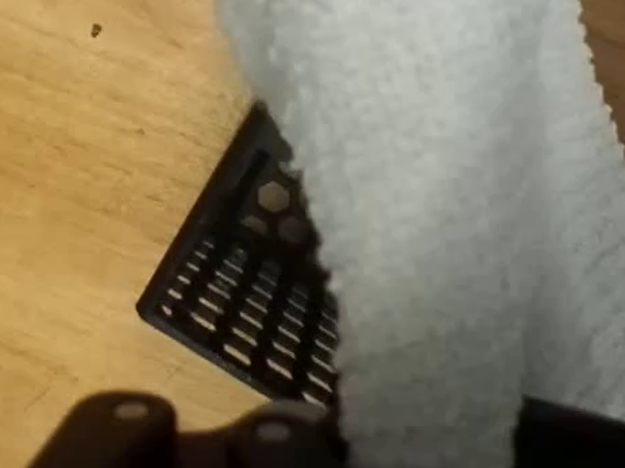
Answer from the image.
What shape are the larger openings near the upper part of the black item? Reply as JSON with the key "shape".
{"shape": "hexagon"}
Is it the case that the towel at column 427, row 109 is closer to the camera than the spot at pixel column 27, row 105?
Yes.
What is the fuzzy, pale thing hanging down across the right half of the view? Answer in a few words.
A white cloth or towel
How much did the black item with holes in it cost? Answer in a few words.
Can't tell from the photo
Report the point-to-point distance between the towel at column 427, row 109 and the spot at pixel column 131, row 197.
They're about 320 millimeters apart.
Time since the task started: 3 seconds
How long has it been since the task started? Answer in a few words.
3 seconds
